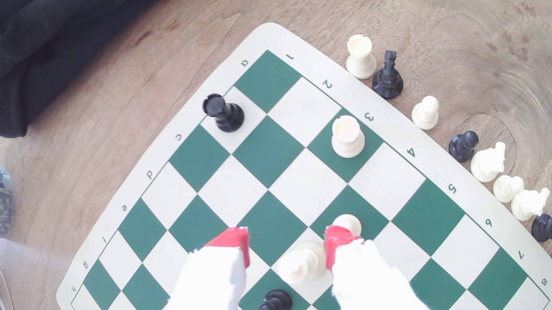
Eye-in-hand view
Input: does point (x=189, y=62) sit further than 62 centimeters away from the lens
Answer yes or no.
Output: no
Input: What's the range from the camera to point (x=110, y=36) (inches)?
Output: 11.9 inches
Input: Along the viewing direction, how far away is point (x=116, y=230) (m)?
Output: 0.271 meters
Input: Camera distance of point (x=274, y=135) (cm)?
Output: 25.2 centimeters
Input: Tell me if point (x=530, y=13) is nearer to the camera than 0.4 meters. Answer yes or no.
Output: yes
